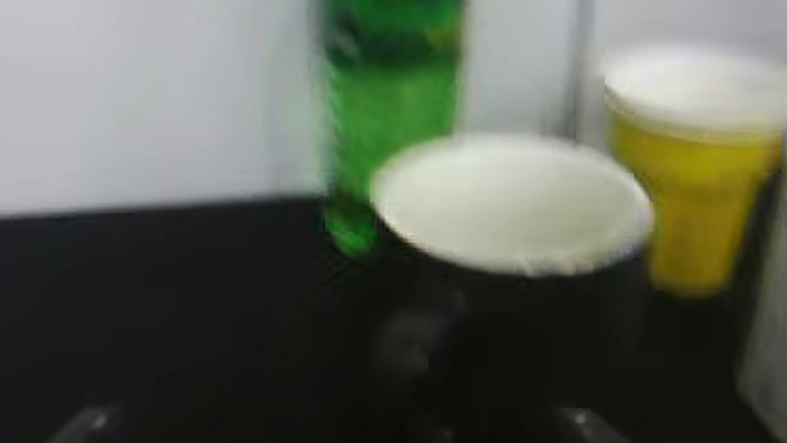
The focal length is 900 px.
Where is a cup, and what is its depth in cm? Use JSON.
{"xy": [688, 122], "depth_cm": 32.7}
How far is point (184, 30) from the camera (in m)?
0.40
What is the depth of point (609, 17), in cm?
41.6
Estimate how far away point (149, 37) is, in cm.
40.3
